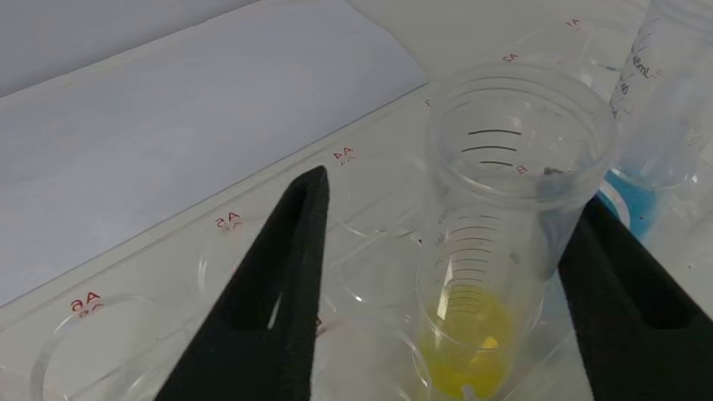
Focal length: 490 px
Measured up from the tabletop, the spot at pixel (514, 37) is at zero millimetres.
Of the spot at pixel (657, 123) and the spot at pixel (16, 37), the spot at pixel (16, 37) is lower.
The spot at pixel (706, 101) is ninety-seven millimetres above the tabletop.
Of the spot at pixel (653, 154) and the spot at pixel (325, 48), the spot at pixel (653, 154) is higher.
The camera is one hundred seventy-seven millimetres above the tabletop.
